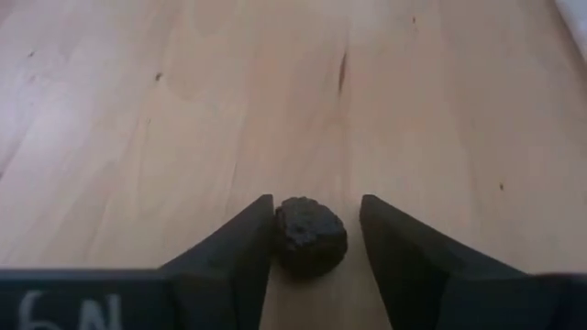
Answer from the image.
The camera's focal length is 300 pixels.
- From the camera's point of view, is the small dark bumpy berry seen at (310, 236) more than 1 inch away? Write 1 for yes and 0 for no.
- 1
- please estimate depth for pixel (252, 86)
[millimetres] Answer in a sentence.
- Seen from the camera, pixel (252, 86) lies at a depth of 117 millimetres.
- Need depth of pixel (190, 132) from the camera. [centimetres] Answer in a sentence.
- The camera is separated from pixel (190, 132) by 10.9 centimetres.
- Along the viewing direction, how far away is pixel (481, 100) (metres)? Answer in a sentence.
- Pixel (481, 100) appears at a camera distance of 0.112 metres.
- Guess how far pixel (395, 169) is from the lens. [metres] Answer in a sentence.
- In this image, the depth of pixel (395, 169) is roughly 0.101 metres.
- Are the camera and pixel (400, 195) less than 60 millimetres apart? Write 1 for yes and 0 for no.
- 0
